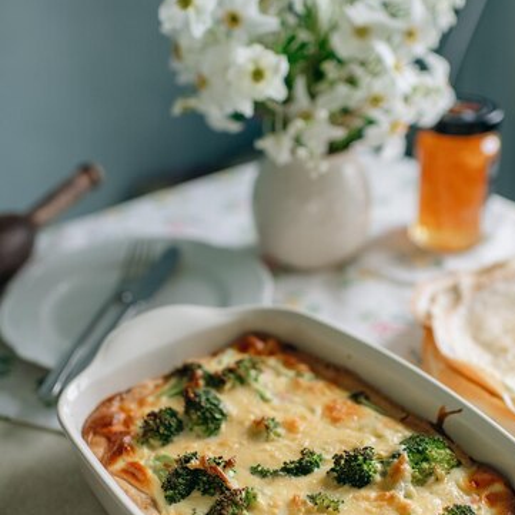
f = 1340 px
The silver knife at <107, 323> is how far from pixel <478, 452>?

around 32.0 cm

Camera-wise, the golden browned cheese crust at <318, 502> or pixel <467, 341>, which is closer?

the golden browned cheese crust at <318, 502>

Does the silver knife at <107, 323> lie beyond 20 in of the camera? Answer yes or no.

yes

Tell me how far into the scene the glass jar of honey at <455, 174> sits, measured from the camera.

around 102.9 cm

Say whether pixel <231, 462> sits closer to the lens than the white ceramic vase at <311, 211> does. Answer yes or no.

yes

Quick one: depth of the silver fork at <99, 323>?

around 98.8 cm

